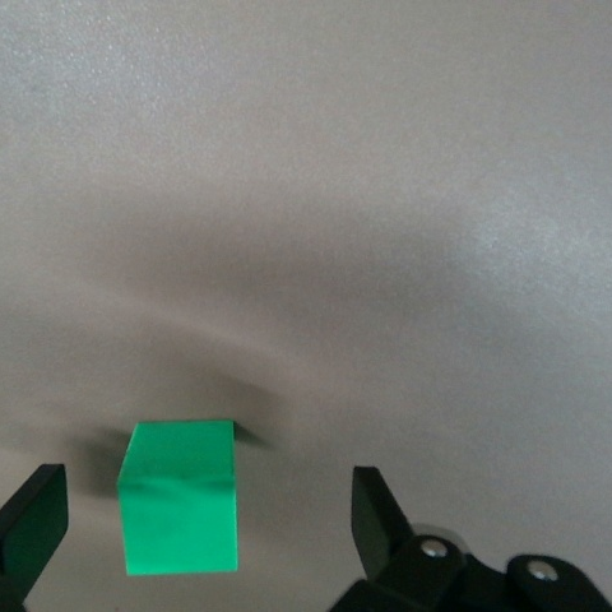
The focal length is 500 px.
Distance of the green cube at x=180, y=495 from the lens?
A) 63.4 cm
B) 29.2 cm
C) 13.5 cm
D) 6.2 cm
C

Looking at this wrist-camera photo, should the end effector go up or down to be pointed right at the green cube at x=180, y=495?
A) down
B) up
B

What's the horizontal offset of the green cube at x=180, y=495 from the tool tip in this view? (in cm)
Left 0.6 cm.

